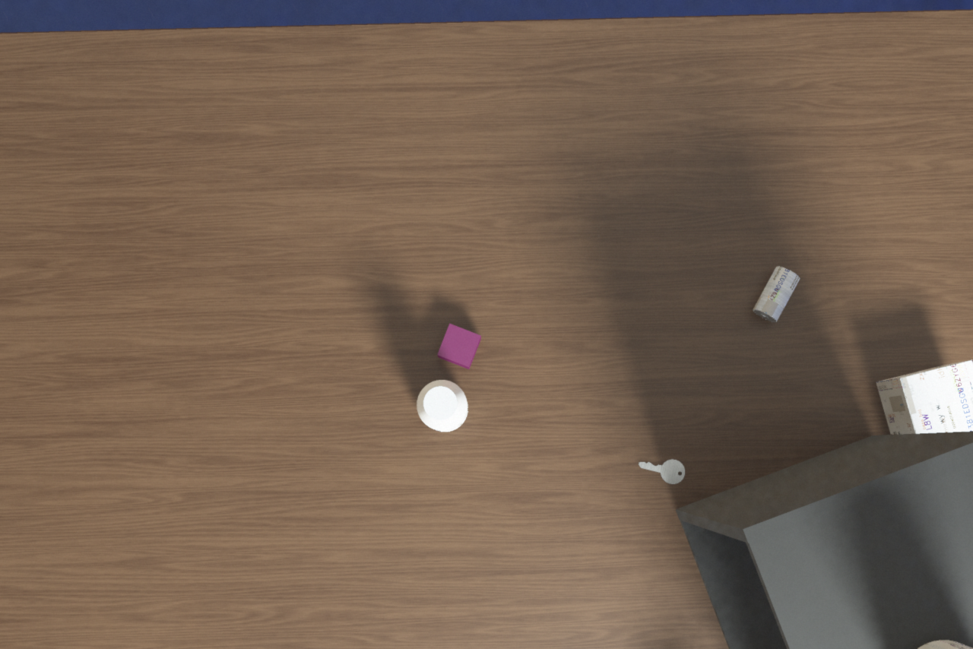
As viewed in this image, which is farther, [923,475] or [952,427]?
[952,427]

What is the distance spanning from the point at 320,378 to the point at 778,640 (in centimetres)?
51.6

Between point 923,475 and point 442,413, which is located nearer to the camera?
point 923,475

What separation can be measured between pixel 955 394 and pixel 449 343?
0.48 meters

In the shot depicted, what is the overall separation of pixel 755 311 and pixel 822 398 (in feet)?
0.36

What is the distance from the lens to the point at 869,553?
0.87 meters

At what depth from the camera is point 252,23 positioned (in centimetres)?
208.6

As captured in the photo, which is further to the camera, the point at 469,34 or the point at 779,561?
the point at 469,34

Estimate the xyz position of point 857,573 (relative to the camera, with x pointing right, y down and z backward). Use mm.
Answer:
(270, 181, -871)

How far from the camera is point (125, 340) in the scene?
1198 mm

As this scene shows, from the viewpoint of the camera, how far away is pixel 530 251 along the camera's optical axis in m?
1.21

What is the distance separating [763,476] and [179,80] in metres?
0.71

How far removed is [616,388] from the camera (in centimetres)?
119.4

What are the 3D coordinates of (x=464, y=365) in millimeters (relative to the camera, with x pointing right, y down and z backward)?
(-22, 40, -1163)

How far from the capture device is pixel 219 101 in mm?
1225

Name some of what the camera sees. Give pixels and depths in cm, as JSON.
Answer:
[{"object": "battery", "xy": [776, 294], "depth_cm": 117.9}, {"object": "cube", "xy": [459, 346], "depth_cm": 116.5}]

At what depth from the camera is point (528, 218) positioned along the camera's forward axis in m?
1.21

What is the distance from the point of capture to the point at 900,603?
869 millimetres
